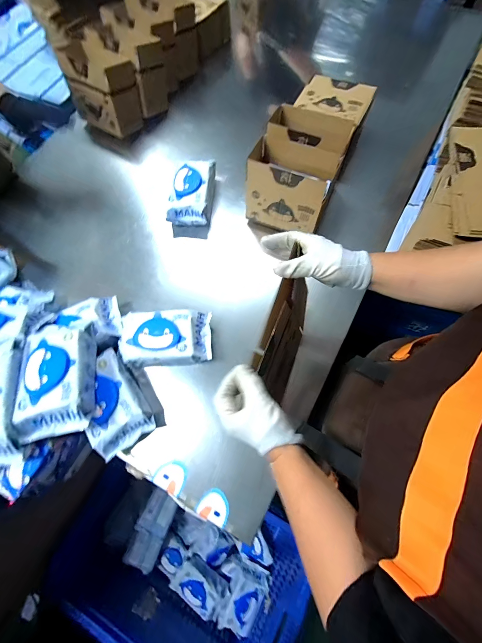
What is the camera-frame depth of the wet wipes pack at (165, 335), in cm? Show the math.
Edge pixels: (119, 340), (211, 335)
Actual size across the line of sight ≈ 20.7 cm
Size in pixels = √((211 − 119)² + (340 − 335)²) = 92 px
Focal length ≈ 270 px
Distance from the camera = focal length × actual size ÷ size in pixels = 270 × 20.7 ÷ 92 = 60.8 cm
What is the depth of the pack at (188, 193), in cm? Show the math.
Edge pixels: (195, 161), (187, 226)
Actual size across the line of sight ≈ 18.0 cm
Size in pixels = √((195 − 187)² + (226 − 161)²) = 65 px
Distance from the camera = focal length × actual size ÷ size in pixels = 270 × 18.0 ÷ 65 = 74.8 cm
